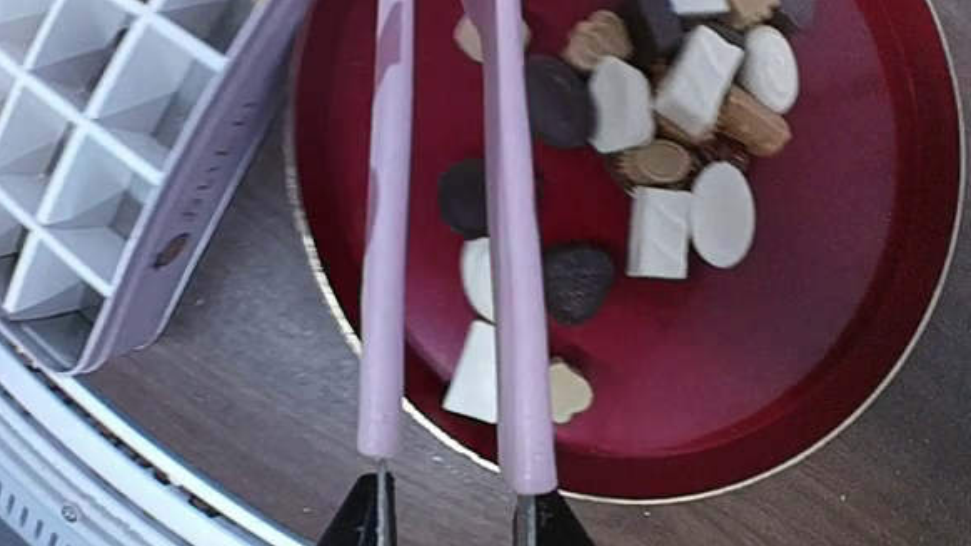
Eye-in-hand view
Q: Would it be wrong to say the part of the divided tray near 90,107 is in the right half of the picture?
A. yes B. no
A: A
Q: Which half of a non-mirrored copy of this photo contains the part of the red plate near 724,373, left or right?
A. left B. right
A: B
